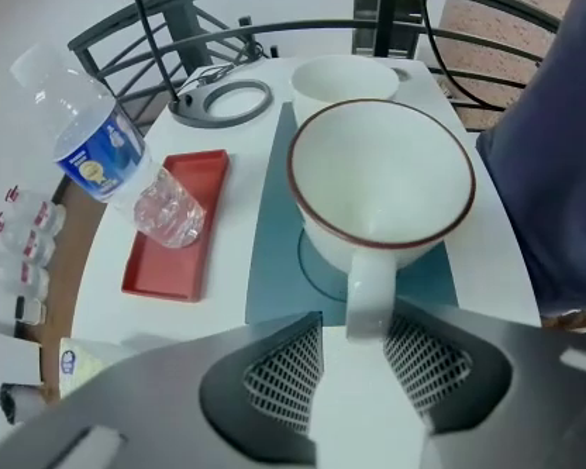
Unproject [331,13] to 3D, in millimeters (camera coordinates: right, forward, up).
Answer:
(369, 2052, 3153)

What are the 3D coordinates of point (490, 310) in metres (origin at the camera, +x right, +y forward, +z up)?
(0.205, 0.166, -0.094)

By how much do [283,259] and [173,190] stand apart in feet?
0.444

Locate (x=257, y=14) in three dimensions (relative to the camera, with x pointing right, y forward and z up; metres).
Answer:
(-0.722, 2.147, 3.064)

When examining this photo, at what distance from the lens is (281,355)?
0.292 feet

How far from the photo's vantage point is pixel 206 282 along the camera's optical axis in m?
0.239

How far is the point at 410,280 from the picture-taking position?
0.450 feet

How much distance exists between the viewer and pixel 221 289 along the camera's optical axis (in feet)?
0.766

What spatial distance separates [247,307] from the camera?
152 mm

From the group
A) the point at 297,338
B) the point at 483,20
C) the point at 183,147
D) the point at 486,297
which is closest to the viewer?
the point at 297,338

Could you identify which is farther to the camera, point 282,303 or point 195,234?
point 195,234

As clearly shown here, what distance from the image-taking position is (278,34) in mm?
2558

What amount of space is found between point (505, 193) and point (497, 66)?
365.6 centimetres

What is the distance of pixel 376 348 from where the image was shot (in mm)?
183

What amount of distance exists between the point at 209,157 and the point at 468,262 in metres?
0.368

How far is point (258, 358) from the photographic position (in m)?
0.077

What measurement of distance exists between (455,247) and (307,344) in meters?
0.202

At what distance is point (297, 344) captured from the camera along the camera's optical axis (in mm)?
101

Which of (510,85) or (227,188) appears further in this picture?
(510,85)

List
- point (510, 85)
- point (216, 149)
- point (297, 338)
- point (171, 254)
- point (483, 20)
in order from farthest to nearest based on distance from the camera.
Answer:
point (483, 20) > point (510, 85) > point (216, 149) > point (171, 254) > point (297, 338)

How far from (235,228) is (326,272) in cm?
14.4

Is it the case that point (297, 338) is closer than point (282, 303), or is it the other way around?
point (297, 338)

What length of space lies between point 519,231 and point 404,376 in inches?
10.04
